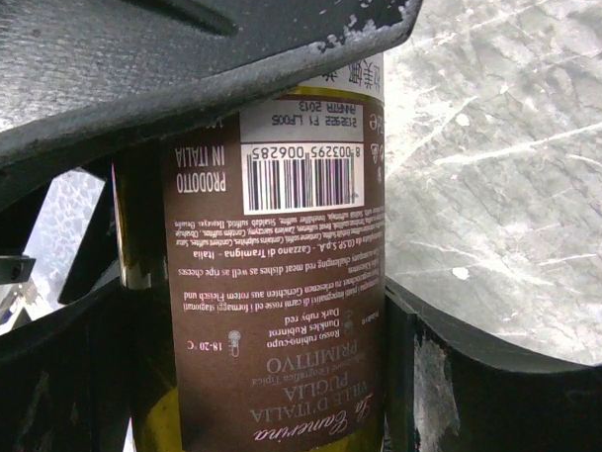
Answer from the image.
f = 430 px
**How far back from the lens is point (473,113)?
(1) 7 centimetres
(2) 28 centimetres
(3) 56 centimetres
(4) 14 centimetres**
2

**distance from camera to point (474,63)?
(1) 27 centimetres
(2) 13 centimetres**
1

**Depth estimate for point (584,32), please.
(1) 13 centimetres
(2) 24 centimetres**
2

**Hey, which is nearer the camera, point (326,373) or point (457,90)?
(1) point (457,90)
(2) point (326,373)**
2

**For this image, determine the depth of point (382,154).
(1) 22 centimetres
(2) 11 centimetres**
2

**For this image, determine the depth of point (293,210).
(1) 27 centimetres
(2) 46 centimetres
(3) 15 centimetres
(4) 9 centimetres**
4

